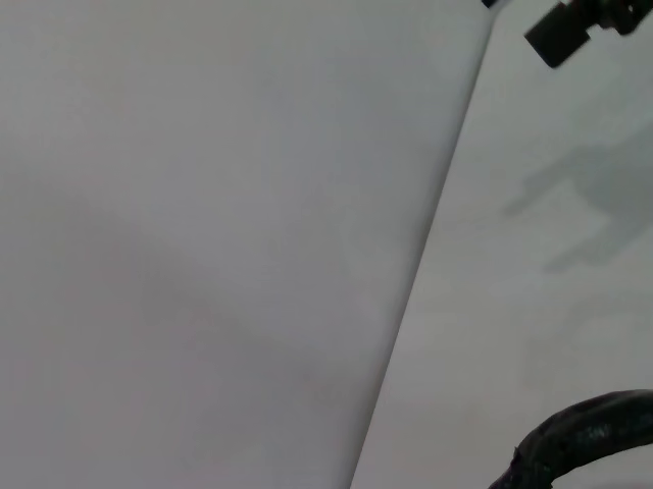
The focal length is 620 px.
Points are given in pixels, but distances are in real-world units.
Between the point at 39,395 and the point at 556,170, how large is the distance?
0.41 metres

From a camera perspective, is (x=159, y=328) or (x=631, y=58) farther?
(x=631, y=58)

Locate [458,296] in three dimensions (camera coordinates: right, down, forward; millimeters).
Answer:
(111, 40, 497)

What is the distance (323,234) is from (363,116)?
114 millimetres

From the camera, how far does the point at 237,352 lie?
388 mm

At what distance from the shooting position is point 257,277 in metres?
0.41

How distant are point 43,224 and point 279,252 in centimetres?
15.9

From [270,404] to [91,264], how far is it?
0.15 meters

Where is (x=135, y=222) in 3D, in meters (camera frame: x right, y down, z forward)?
(-0.101, -0.014, 0.342)

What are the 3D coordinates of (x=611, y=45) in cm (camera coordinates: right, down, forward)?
(25.3, -17.6, 54.4)

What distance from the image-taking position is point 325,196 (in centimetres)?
46.4

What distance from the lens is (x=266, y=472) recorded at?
0.40 m

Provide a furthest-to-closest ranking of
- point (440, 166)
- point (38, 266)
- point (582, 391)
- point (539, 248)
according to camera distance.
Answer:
point (440, 166), point (539, 248), point (582, 391), point (38, 266)

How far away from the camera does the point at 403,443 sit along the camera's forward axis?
1.478ft

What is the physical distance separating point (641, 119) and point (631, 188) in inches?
2.62

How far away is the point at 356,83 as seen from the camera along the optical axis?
0.50 meters

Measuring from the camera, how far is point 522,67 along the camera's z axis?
24.02 inches

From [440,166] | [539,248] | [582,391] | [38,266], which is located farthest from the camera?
[440,166]

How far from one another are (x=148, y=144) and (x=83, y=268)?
0.08 m

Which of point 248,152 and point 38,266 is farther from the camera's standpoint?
point 248,152

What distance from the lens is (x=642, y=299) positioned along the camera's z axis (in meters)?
0.40

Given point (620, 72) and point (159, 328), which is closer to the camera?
point (159, 328)

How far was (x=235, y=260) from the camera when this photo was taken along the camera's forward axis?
1.290ft
